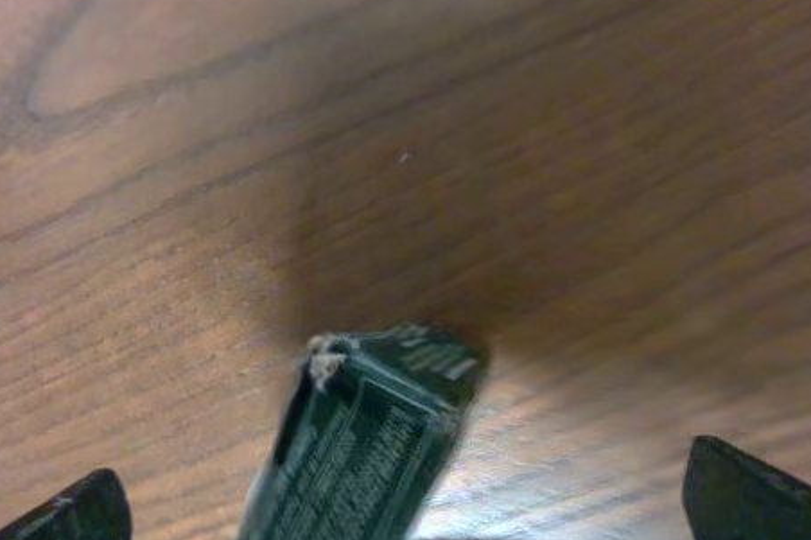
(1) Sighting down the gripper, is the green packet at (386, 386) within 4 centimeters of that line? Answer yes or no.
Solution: Yes.
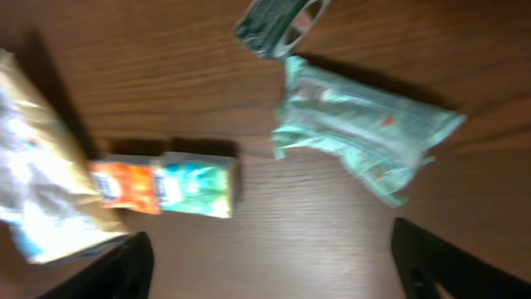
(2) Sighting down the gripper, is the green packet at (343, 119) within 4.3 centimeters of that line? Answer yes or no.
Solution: No.
